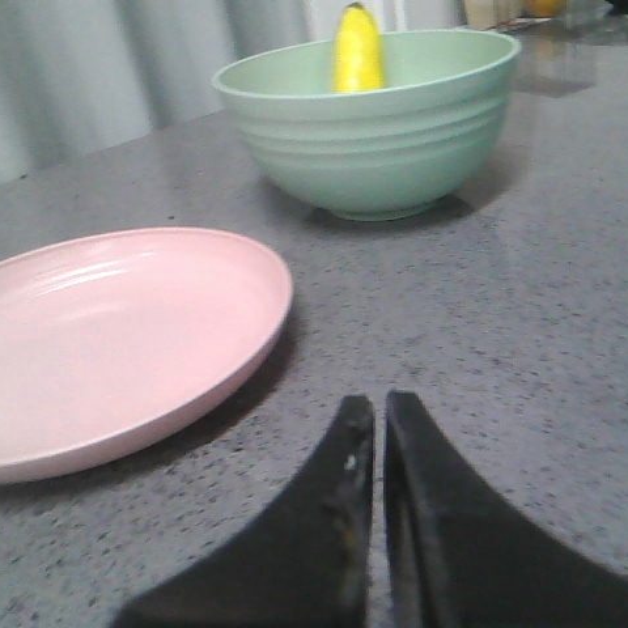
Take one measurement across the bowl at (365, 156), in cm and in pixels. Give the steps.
Actual size: about 16.1 cm
Edge pixels: (243, 143), (505, 112)
Apparent size = sqrt((505 - 243)^2 + (143 - 112)^2) = 264 px
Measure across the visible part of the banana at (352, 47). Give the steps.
Actual size: about 3.4 cm
Edge pixels: (334, 47), (380, 47)
Apparent size = 380 - 334 = 46 px
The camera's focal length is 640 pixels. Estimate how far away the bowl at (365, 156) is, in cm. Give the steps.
Depth = focal length * actual size / apparent size = 640 * 16.1 / 264 = 39.0 cm
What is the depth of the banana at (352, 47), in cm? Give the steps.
Depth = focal length * actual size / apparent size = 640 * 3.4 / 46 = 47.3 cm
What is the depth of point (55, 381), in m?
0.30
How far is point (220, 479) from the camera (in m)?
0.24
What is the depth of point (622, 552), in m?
0.20
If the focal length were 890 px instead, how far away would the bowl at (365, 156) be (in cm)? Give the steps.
Depth = focal length * actual size / apparent size = 890 * 16.1 / 264 = 54.3 cm
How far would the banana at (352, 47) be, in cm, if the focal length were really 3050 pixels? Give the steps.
Depth = focal length * actual size / apparent size = 3050 * 3.4 / 46 = 225.4 cm
